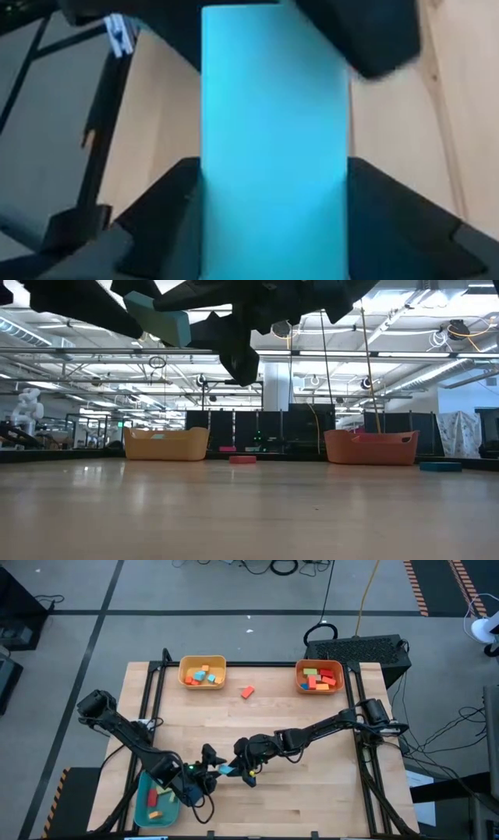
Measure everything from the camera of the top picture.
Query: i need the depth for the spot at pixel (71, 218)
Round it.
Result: About 35 cm from the camera.
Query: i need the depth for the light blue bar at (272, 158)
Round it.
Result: About 10 cm from the camera.
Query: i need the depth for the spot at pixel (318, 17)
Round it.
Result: About 8 cm from the camera.
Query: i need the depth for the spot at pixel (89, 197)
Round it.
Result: About 35 cm from the camera.
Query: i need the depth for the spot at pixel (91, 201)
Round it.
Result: About 35 cm from the camera.
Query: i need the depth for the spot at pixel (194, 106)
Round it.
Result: About 35 cm from the camera.
